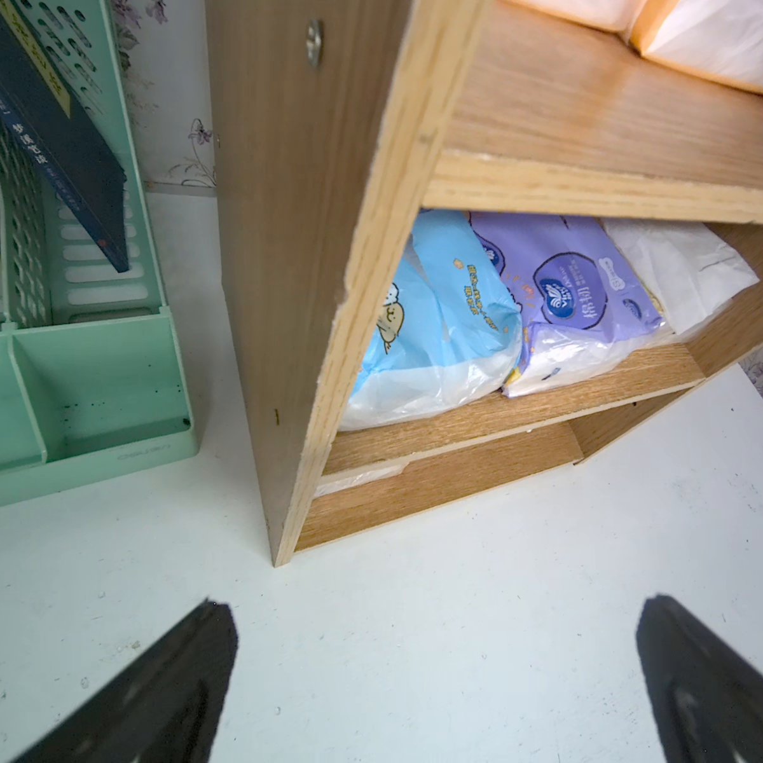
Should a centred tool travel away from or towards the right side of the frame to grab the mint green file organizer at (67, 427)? away from
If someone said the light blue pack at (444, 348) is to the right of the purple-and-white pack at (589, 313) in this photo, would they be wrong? yes
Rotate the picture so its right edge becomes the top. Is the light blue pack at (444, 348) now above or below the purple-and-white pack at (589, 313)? below
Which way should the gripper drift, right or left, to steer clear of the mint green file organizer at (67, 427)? right
